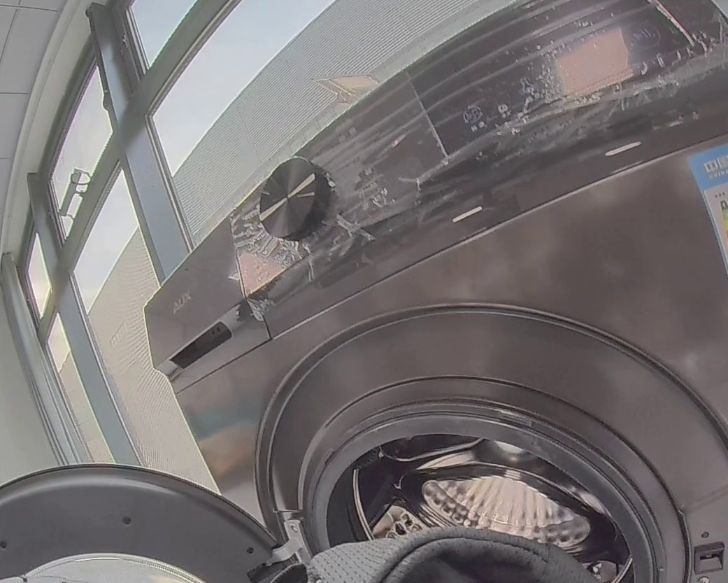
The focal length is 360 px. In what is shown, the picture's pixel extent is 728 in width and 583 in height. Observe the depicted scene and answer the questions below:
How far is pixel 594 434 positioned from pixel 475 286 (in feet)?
0.395

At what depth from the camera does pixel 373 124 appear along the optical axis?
0.244 metres

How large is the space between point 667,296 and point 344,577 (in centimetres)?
20.6

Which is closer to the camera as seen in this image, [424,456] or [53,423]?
[424,456]

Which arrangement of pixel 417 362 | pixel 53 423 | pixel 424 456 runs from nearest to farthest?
pixel 417 362, pixel 424 456, pixel 53 423

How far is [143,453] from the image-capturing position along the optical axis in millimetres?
1888

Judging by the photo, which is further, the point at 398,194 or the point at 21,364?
the point at 21,364

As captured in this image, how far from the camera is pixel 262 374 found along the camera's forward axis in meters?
0.319

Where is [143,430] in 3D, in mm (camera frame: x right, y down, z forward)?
(-1334, 778, 1851)

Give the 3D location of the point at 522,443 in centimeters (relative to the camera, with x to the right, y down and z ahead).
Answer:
(10.5, 9.4, 21.2)

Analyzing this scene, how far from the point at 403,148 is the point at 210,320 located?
0.229 meters

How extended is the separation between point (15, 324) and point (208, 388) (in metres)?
3.907

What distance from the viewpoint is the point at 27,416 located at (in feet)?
7.981

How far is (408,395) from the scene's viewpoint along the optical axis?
10.17 inches

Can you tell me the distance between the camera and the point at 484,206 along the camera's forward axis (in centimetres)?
20.9

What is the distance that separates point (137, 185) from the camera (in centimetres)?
135.9

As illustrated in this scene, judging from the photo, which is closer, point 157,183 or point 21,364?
point 157,183

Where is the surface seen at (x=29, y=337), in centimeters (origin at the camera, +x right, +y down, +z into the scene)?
(-315.9, 24.5, 266.8)

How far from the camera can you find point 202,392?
376 millimetres

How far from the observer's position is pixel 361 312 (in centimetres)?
25.9

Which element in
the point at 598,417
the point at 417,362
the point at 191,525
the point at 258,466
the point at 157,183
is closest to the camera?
the point at 598,417

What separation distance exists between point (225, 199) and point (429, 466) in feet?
3.825

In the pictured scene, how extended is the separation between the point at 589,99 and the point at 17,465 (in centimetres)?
398.9
